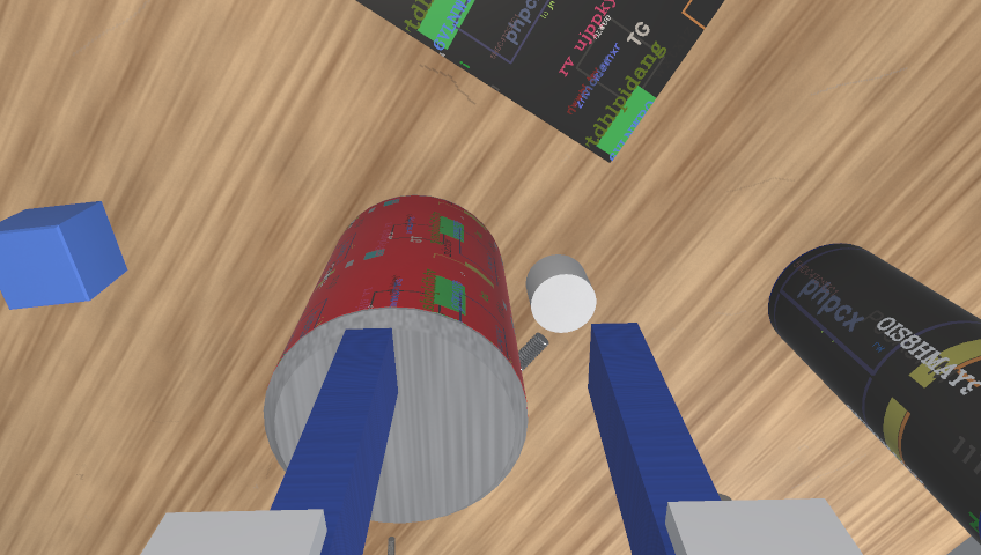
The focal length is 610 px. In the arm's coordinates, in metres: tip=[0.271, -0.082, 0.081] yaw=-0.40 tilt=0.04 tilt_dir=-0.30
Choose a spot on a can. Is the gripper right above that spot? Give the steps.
Can: at (439, 354)
Where the gripper would land: (475, 181)
Error right in the image ≈ -0.013 m
Error up in the image ≈ -0.015 m
Image right, in the arm's axes = (cos(yaw), sin(yaw)) = (cos(-0.40), sin(-0.40)) = (0.921, -0.389)
Image up, in the arm's axes = (-sin(yaw), cos(yaw)) = (0.389, 0.921)
Move = error right * image right + error up * image up = -0.013 * (0.921, -0.389) + (-0.015) * (0.389, 0.921) = (-0.018, -0.009) m
New position = tip + move = (0.271, -0.082) + (-0.018, -0.009) = (0.253, -0.091) m
Length of the move = sqrt((-0.018)^2 + (-0.009)^2) = 0.02012 m
Lined up (within 0.02 m)? 0.02012 >= 0.02, so no
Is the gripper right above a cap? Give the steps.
Cap: at (560, 294)
Where the gripper would land: (475, 181)
Error right in the image ≈ 0.033 m
Error up in the image ≈ -0.042 m
Image right, in the arm's axes = (cos(yaw), sin(yaw)) = (cos(-0.40), sin(-0.40)) = (0.921, -0.389)
Image up, in the arm's axes = (-sin(yaw), cos(yaw)) = (0.389, 0.921)
Move = error right * image right + error up * image up = 0.033 * (0.921, -0.389) + (-0.042) * (0.389, 0.921) = (0.014, -0.052) m
New position = tip + move = (0.271, -0.082) + (0.014, -0.052) = (0.285, -0.134) m
Length of the move = sqrt(0.014^2 + (-0.052)^2) = 0.054 m
Lined up (within 0.02 m)? 0.054 >= 0.02, so no
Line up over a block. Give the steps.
Block: at (58, 256)
Where the gripper would land: (475, 181)
Error right in the image ≈ -0.155 m
Error up in the image ≈ -0.014 m
Image right, in the arm's axes = (cos(yaw), sin(yaw)) = (cos(-0.40), sin(-0.40)) = (0.921, -0.389)
Image up, in the arm's axes = (-sin(yaw), cos(yaw)) = (0.389, 0.921)
Move = error right * image right + error up * image up = -0.155 * (0.921, -0.389) + (-0.014) * (0.389, 0.921) = (-0.148, 0.047) m
New position = tip + move = (0.271, -0.082) + (-0.148, 0.047) = (0.123, -0.035) m
Length of the move = sqrt((-0.148)^2 + 0.047^2) = 0.155 m
Lined up to begin with (within 0.02 m)? 0.155 >= 0.02, so no
